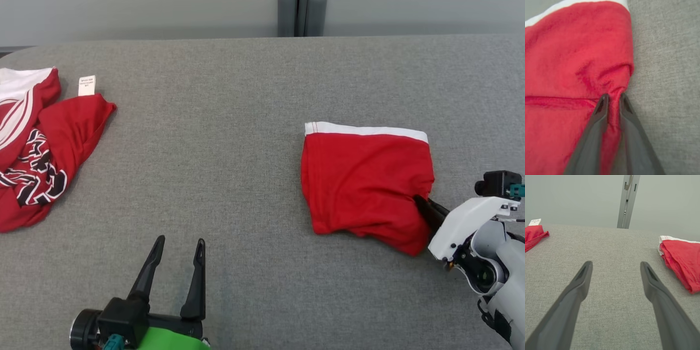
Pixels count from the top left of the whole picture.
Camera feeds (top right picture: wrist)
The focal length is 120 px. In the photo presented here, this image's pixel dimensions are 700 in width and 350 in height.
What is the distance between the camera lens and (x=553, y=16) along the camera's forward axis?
11.9cm

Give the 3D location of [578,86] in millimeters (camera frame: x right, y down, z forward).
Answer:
(-29, -1, 105)

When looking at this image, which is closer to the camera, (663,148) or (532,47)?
(663,148)

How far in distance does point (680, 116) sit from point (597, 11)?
0.377 feet

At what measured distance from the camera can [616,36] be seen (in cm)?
10.8

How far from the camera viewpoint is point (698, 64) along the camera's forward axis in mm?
91

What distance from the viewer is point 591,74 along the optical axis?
0.106m

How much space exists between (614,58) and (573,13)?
0.211 feet

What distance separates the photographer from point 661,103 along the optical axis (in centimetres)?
9.3

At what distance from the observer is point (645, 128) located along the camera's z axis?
0.094 m

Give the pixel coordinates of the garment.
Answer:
[555,72]

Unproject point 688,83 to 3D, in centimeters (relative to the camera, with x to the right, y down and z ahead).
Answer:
(5.6, -0.3, 9.0)

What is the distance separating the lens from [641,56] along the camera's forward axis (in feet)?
0.363

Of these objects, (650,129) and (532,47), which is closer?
(650,129)

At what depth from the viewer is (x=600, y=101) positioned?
0.094 metres

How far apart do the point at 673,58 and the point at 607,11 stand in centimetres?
7.3

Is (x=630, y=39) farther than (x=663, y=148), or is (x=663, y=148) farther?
(x=630, y=39)

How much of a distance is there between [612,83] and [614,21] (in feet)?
0.189
